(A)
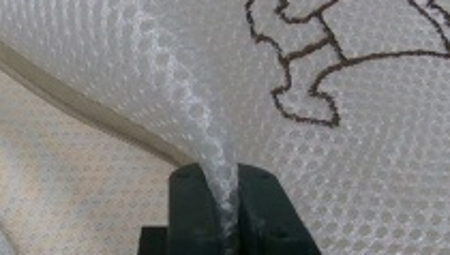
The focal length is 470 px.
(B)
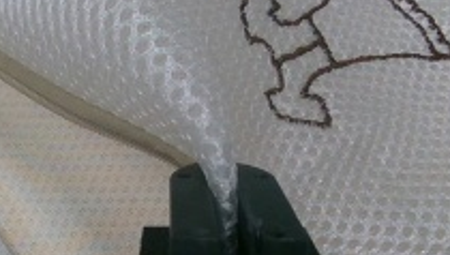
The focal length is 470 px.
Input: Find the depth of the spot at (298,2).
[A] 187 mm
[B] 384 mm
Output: [A] 187 mm
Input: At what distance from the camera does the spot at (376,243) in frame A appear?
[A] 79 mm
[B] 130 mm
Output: [B] 130 mm
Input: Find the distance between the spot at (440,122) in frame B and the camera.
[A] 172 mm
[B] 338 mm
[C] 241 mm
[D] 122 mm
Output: [A] 172 mm
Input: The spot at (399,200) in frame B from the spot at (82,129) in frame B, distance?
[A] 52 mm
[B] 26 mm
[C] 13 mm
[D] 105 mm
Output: [D] 105 mm
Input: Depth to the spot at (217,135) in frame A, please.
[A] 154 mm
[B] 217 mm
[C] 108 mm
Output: [C] 108 mm
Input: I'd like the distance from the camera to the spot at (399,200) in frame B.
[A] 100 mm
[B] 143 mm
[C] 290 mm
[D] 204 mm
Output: [B] 143 mm
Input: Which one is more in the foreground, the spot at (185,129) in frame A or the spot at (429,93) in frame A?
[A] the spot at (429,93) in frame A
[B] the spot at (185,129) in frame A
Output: [B] the spot at (185,129) in frame A
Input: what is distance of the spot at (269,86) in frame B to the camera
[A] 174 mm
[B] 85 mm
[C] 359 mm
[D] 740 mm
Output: [A] 174 mm
